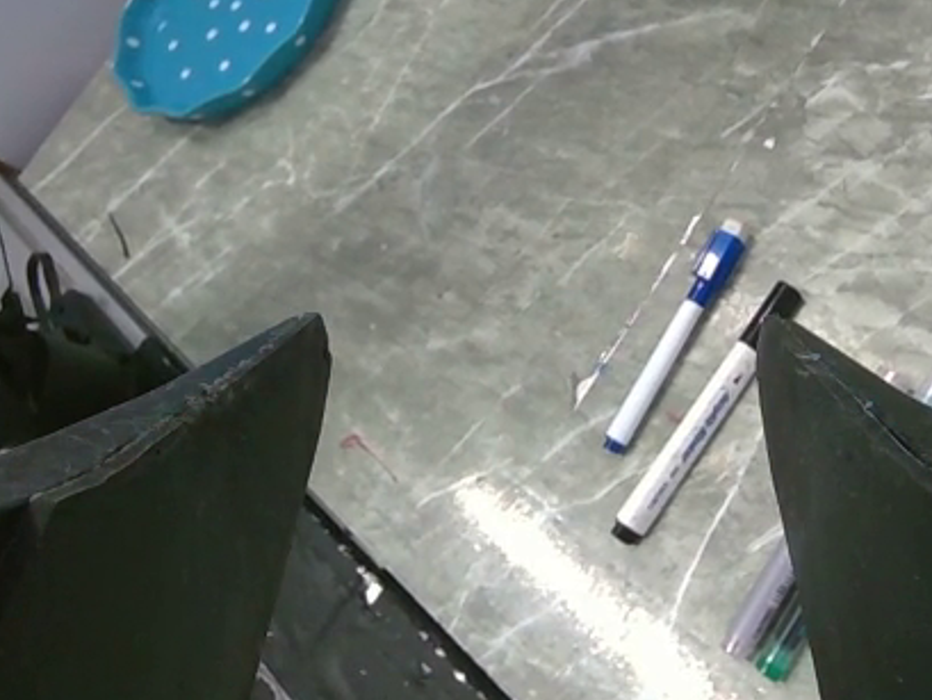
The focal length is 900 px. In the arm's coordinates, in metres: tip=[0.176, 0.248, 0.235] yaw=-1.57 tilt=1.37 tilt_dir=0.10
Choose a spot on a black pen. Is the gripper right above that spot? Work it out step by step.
Black pen: pixel (709, 422)
Where the gripper would land: (834, 533)
Offset right in the picture ≈ -0.043 m
Offset up in the picture ≈ 0.044 m
Picture right, in the arm's axes = (cos(yaw), sin(yaw)) = (cos(-1.57), sin(-1.57)) = (0.001, -1.000)
Picture up, in the arm's axes = (-sin(yaw), cos(yaw)) = (1.000, 0.001)
Move = offset right × picture right + offset up × picture up = -0.043 × (0.001, -1.000) + 0.044 × (1.000, 0.001) = (0.044, 0.043) m
New position = tip + move = (0.176, 0.248) + (0.044, 0.043) = (0.220, 0.291) m
Length of the move = √(0.044² + 0.043²) = 0.062 m
Lined up (within 0.02 m)? 0.062 ≥ 0.02, so no
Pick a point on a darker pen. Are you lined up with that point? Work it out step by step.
Darker pen: pixel (757, 607)
Where the gripper would land: (834, 533)
Offset right in the picture ≈ -0.030 m
Offset up in the picture ≈ -0.025 m
Picture right, in the arm's axes = (cos(yaw), sin(yaw)) = (cos(-1.57), sin(-1.57)) = (0.001, -1.000)
Picture up, in the arm's axes = (-sin(yaw), cos(yaw)) = (1.000, 0.001)
Move = offset right × picture right + offset up × picture up = -0.030 × (0.001, -1.000) + (-0.025) × (1.000, 0.001) = (-0.025, 0.030) m
New position = tip + move = (0.176, 0.248) + (-0.025, 0.030) = (0.151, 0.278) m
Length of the move = √((-0.025)² + 0.030²) = 0.039 m
Lined up (within 0.02 m)? 0.039 ≥ 0.02, so no
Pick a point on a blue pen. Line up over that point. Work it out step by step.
Blue pen: pixel (671, 350)
Where the gripper would land: (834, 533)
Offset right in the picture ≈ -0.057 m
Offset up in the picture ≈ 0.076 m
Picture right, in the arm's axes = (cos(yaw), sin(yaw)) = (cos(-1.57), sin(-1.57)) = (0.001, -1.000)
Picture up, in the arm's axes = (-sin(yaw), cos(yaw)) = (1.000, 0.001)
Move = offset right × picture right + offset up × picture up = -0.057 × (0.001, -1.000) + 0.076 × (1.000, 0.001) = (0.076, 0.057) m
New position = tip + move = (0.176, 0.248) + (0.076, 0.057) = (0.252, 0.305) m
Length of the move = √(0.076² + 0.057²) = 0.095 m
Lined up to begin with (within 0.02 m)? 0.095 ≥ 0.02, so no
